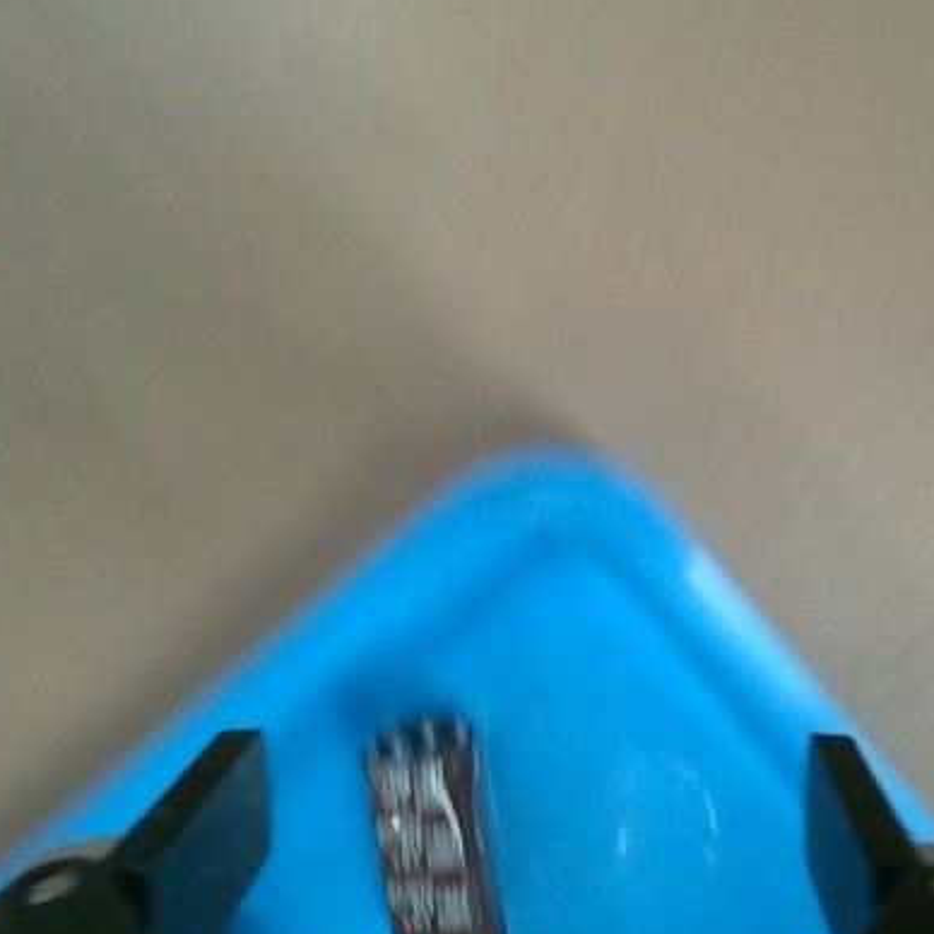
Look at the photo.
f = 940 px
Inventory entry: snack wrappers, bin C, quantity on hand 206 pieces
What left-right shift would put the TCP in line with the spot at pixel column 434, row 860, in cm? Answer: 2.9 cm left
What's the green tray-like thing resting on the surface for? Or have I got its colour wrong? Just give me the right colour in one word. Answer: Blue
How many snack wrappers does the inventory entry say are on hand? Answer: The entry lists 206 pieces on hand.
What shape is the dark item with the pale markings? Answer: A long, narrow rectangle
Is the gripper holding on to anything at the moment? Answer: No, its fingers are apart and nothing is held between them.
